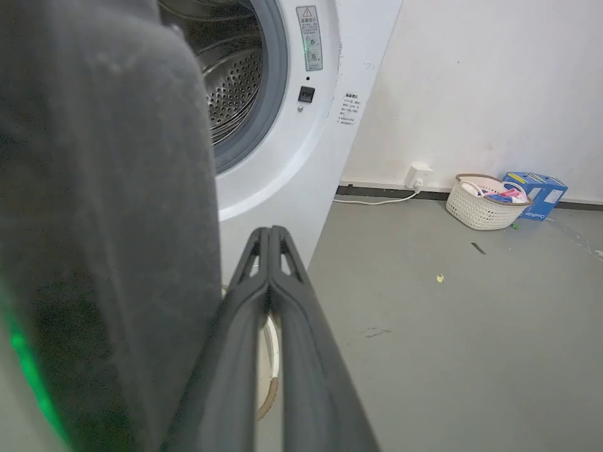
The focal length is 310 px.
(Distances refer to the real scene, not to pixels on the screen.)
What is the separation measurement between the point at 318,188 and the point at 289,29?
24.6cm

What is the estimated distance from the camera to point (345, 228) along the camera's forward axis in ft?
3.539

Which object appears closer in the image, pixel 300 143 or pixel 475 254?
pixel 300 143

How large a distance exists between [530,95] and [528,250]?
0.601 meters

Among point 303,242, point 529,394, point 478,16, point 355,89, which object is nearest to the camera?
point 355,89

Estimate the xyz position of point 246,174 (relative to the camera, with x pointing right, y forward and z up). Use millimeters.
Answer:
(-93, 501, 86)

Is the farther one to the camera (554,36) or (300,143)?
(554,36)

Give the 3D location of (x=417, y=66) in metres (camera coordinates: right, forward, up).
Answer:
(0.379, 1.016, 0.527)

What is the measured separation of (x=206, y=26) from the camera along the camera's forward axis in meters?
0.630

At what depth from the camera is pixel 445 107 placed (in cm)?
114.0

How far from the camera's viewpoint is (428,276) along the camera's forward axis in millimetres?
970

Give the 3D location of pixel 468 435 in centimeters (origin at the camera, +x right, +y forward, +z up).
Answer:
(31.6, 59.7, -39.7)

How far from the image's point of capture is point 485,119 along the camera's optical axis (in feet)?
4.017

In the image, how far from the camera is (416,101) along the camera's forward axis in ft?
3.594

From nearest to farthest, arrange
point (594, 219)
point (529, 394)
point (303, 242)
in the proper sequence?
1. point (303, 242)
2. point (529, 394)
3. point (594, 219)

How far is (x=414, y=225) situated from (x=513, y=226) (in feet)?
1.751

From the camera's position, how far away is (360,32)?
40.4cm

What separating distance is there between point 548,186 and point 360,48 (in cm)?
138.9

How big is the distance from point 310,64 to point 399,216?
90.7cm

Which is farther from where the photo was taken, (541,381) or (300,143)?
(541,381)

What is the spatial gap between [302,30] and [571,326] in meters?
1.101

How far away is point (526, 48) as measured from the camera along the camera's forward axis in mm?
1079

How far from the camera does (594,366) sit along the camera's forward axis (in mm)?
813
